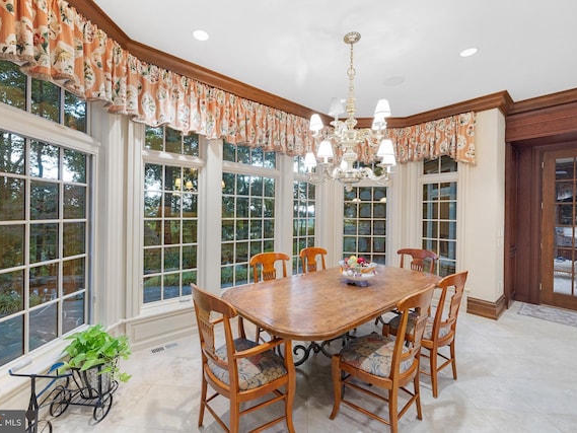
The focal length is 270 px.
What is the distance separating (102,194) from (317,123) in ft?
6.51

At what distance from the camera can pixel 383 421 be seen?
1600mm

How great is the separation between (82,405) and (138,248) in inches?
49.7

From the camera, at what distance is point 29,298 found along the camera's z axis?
178 centimetres

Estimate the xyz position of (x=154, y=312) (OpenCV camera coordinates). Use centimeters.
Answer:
(-139, 100, 271)

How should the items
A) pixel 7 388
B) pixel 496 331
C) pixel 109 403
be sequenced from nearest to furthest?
pixel 7 388
pixel 109 403
pixel 496 331

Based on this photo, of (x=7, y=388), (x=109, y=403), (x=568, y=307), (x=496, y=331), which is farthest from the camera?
(x=568, y=307)

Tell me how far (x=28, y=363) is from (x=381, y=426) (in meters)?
2.38

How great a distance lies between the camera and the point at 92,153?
2217 mm

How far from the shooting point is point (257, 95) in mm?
3346

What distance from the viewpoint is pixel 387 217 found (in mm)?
4588

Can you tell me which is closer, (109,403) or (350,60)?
(109,403)

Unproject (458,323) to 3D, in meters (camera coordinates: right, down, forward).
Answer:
(2.15, 1.36, 3.44)

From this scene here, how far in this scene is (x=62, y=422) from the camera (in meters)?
1.69

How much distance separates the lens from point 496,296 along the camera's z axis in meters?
3.65

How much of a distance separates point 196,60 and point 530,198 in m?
5.05

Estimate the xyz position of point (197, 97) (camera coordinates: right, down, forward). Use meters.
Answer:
(-0.98, -1.27, 2.81)

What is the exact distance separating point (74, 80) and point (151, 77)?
858 millimetres

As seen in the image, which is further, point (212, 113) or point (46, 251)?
point (212, 113)

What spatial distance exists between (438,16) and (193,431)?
11.2ft

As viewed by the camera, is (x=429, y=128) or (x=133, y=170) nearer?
(x=133, y=170)

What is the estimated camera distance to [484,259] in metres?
3.66

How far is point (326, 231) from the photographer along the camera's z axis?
171 inches
